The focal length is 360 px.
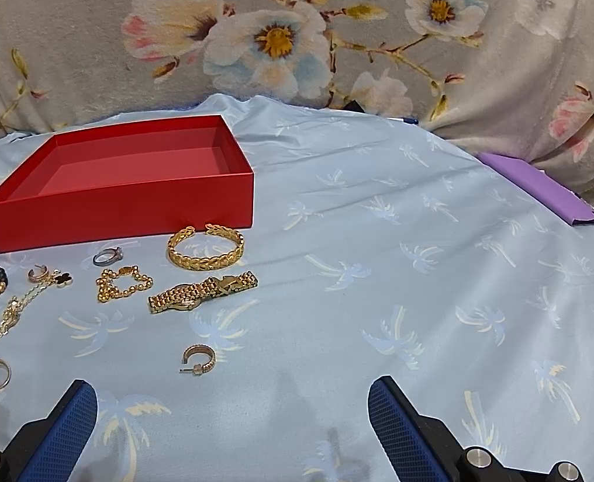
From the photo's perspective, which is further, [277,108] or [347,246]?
[277,108]

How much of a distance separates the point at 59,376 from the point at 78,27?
2.001 feet

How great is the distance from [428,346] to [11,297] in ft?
0.951

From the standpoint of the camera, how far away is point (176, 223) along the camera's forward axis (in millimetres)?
291

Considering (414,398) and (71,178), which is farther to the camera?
(71,178)

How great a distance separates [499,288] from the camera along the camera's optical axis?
0.271 m

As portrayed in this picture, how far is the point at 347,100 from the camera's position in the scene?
0.660m

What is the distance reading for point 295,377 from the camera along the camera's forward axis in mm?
180

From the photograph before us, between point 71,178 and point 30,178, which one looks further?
point 71,178

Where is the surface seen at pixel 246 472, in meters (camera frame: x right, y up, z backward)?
(-0.018, -0.098, -0.130)

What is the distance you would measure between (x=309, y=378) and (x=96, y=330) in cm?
12.9

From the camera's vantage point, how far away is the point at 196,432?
143mm

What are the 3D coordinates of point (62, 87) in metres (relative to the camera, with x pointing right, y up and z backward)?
(-0.420, 0.310, -0.536)

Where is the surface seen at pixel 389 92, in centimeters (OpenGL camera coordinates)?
(18.4, 28.6, -64.4)

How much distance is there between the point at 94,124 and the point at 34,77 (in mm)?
170

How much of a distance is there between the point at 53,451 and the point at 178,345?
124 mm

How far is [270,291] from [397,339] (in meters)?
0.089

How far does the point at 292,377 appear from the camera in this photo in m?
0.179

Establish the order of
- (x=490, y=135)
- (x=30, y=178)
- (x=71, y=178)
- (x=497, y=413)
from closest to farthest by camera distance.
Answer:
(x=497, y=413) < (x=30, y=178) < (x=71, y=178) < (x=490, y=135)

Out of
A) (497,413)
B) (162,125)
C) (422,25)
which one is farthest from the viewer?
(422,25)

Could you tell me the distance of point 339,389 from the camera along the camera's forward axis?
175mm

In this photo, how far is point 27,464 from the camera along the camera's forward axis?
5.2cm

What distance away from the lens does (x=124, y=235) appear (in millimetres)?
281
